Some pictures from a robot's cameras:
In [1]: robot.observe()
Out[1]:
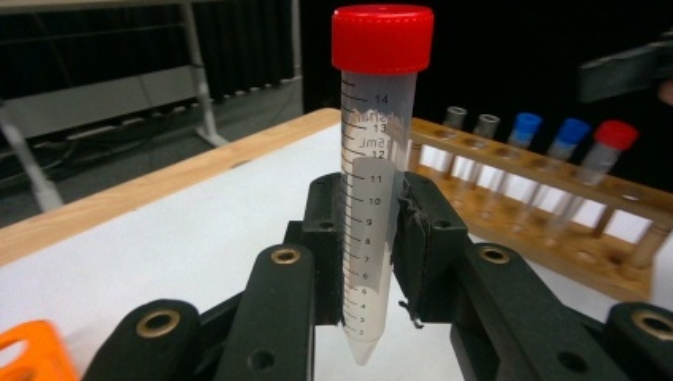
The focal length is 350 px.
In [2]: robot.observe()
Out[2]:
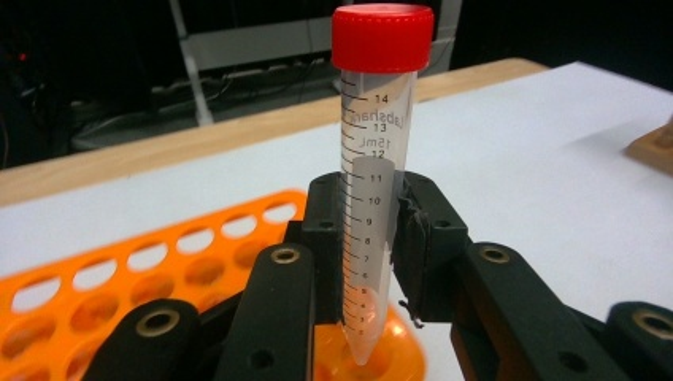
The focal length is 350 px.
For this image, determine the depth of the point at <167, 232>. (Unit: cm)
~17 centimetres
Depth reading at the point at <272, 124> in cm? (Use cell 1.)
~198 centimetres
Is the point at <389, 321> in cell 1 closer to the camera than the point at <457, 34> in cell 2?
yes
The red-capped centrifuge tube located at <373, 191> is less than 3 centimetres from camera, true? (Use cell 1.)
no
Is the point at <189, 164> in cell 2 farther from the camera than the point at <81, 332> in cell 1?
yes
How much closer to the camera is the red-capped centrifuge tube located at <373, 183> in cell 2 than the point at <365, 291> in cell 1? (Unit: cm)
2 centimetres
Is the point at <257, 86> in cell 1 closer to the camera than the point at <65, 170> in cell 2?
no
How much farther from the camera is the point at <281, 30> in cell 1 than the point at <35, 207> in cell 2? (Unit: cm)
209 centimetres
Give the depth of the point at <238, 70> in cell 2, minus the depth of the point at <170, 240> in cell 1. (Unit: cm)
169 centimetres
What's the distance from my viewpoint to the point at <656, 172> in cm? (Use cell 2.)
~30 centimetres
